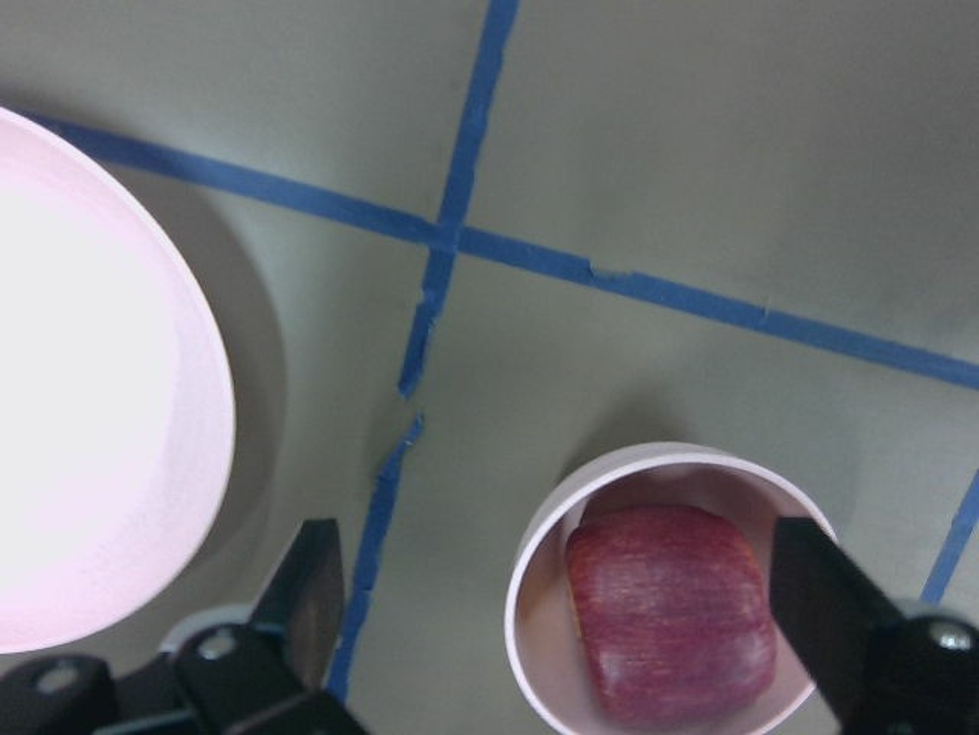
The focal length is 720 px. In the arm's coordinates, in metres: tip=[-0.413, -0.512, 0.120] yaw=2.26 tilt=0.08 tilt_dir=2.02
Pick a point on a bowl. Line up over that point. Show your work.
Bowl: at (715, 481)
Going straight down, the gripper lands at: (515, 395)
Gap right in the picture ≈ 0.075 m
Gap up in the picture ≈ -0.032 m
Picture right, in the arm's axes = (cos(yaw), sin(yaw)) = (cos(2.26), sin(2.26)) = (-0.636, 0.772)
Picture up, in the arm's axes = (-sin(yaw), cos(yaw)) = (-0.772, -0.636)
Move = gap right × picture right + gap up × picture up = 0.075 × (-0.636, 0.772) + (-0.032) × (-0.772, -0.636) = (-0.023, 0.078) m
Target = tip + move = (-0.413, -0.512) + (-0.023, 0.078) = (-0.436, -0.434) m
Length of the move = √((-0.023)² + 0.078²) = 0.081 m
Lined up before the move (within 0.02 m)? 0.081 ≥ 0.02, so no
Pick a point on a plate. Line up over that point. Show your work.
Plate: at (117, 397)
Going straight down, the gripper lands at: (515, 395)
Gap right in the picture ≈ -0.148 m
Gap up in the picture ≈ 0.006 m
Picture right, in the arm's axes = (cos(yaw), sin(yaw)) = (cos(2.26), sin(2.26)) = (-0.636, 0.772)
Picture up, in the arm's axes = (-sin(yaw), cos(yaw)) = (-0.772, -0.636)
Move = gap right × picture right + gap up × picture up = -0.148 × (-0.636, 0.772) + 0.006 × (-0.772, -0.636) = (0.089, -0.118) m
Target = tip + move = (-0.413, -0.512) + (0.089, -0.118) = (-0.324, -0.630) m
Length of the move = √(0.089² + (-0.118)²) = 0.148 m
Lined up before the move (within 0.02 m)? 0.148 ≥ 0.02, so no
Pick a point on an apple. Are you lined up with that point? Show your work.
Apple: at (664, 578)
Going straight down, the gripper lands at: (515, 395)
Gap right in the picture ≈ 0.047 m
Gap up in the picture ≈ -0.053 m
Picture right, in the arm's axes = (cos(yaw), sin(yaw)) = (cos(2.26), sin(2.26)) = (-0.636, 0.772)
Picture up, in the arm's axes = (-sin(yaw), cos(yaw)) = (-0.772, -0.636)
Move = gap right × picture right + gap up × picture up = 0.047 × (-0.636, 0.772) + (-0.053) × (-0.772, -0.636) = (0.011, 0.070) m
Target = tip + move = (-0.413, -0.512) + (0.011, 0.070) = (-0.402, -0.442) m
Length of the move = √(0.011² + 0.070²) = 0.071 m
Lined up (within 0.02 m)? 0.071 ≥ 0.02, so no
